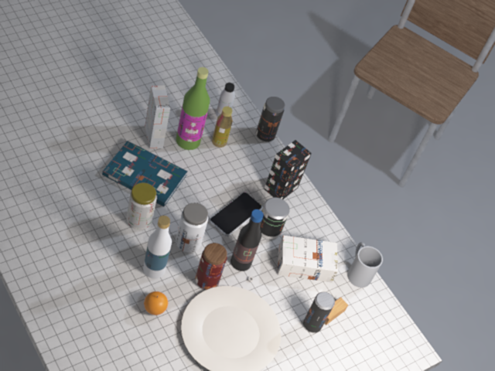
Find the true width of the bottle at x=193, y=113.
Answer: approximately 0.07 meters
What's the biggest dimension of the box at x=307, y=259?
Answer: approximately 0.16 meters
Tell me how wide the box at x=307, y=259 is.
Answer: approximately 0.11 meters
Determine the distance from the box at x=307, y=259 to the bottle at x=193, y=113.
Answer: approximately 0.53 meters
